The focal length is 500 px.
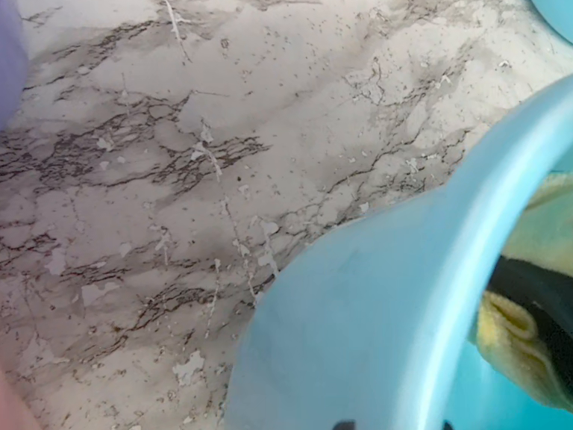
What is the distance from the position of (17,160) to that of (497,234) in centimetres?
28.3

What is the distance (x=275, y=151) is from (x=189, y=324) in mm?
107

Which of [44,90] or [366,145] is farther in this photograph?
[366,145]

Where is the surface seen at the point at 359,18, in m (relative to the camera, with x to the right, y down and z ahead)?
(0.057, -0.141, 0.370)

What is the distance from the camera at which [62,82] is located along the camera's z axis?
0.314 m

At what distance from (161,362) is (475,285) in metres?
0.234

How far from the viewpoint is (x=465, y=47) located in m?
0.382

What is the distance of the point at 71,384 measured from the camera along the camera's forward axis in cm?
27.2

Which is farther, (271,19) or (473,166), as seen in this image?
(271,19)

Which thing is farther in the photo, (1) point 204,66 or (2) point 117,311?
(1) point 204,66

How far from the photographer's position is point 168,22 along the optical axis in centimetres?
33.7

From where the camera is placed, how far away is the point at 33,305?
0.279 m

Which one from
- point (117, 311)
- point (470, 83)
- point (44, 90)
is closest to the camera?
point (117, 311)

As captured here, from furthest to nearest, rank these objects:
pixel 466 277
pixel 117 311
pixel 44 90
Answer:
pixel 44 90
pixel 117 311
pixel 466 277

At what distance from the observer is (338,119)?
340mm

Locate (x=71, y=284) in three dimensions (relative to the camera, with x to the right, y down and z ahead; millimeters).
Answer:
(-104, 31, 284)

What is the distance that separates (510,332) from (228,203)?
0.598 feet

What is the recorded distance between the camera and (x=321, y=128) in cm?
33.6

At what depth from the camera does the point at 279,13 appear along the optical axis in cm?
35.7

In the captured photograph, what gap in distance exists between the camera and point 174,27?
1.107ft

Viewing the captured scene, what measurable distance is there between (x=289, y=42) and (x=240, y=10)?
3.9 centimetres

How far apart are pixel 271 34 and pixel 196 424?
0.230 metres

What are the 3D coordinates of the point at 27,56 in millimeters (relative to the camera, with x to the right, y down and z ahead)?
(-137, -83, 298)
